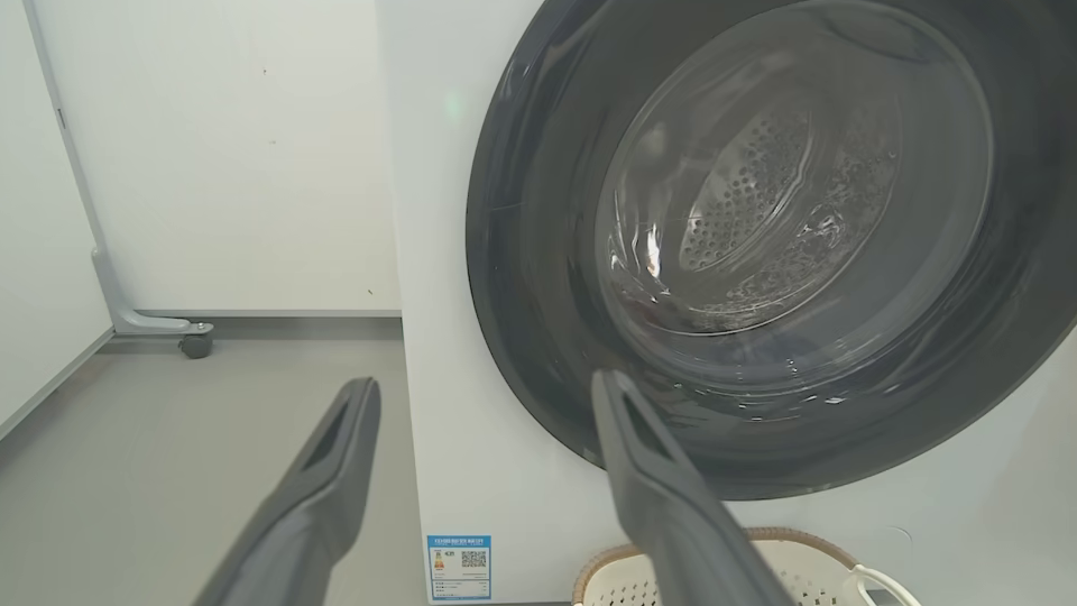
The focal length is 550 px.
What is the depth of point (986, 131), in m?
0.375
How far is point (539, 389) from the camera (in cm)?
45.0
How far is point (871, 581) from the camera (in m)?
0.505
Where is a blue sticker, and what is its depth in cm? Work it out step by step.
Pixel: (460, 567)
Opposite edges: (429, 568), (490, 568)
Size in the image = 490 - 429 = 61 px
Real size ≈ 6.6 cm
Depth = focal length * real size / size in the image = 550 * 6.6 / 61 = 59.5 cm
